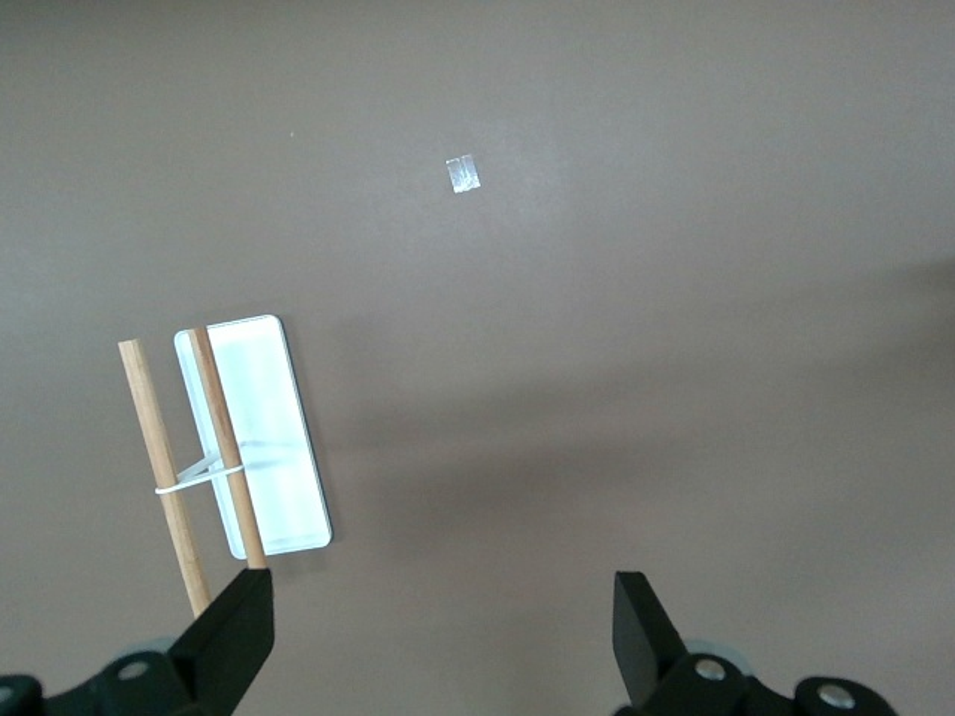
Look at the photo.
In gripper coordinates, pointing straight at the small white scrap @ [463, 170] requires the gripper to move up.
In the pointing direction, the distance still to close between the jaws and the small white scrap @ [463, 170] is 385 millimeters.
